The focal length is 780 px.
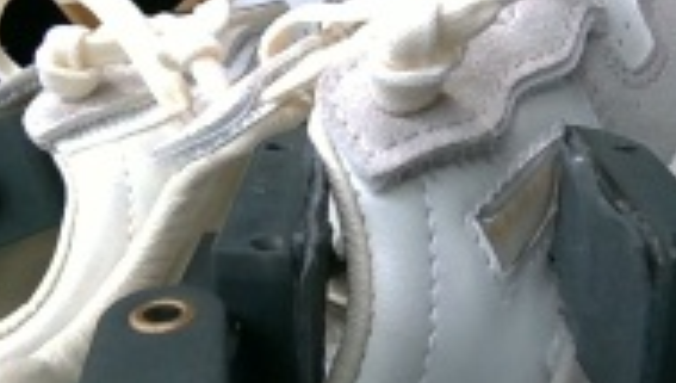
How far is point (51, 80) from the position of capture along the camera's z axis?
144 mm

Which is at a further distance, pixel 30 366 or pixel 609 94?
pixel 609 94

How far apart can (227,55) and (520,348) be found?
0.087 m

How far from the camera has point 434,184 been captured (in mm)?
95

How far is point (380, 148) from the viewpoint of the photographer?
94mm

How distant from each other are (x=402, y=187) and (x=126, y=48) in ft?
0.251

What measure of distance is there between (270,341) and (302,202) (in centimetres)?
1.5

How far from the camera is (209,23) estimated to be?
6.40 inches

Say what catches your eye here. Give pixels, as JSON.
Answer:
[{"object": "laces", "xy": [409, 41]}]

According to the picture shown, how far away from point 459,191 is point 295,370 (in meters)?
0.032

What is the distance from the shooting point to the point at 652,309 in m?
0.072

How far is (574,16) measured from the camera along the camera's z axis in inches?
5.00

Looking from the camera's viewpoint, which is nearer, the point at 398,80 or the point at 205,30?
the point at 398,80

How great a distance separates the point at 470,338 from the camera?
91mm

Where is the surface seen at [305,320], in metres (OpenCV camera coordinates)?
(-0.003, 0.012, 0.077)

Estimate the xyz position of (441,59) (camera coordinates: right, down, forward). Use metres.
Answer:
(0.013, -0.017, 0.097)

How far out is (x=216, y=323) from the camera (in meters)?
0.069

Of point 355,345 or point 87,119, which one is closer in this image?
point 355,345
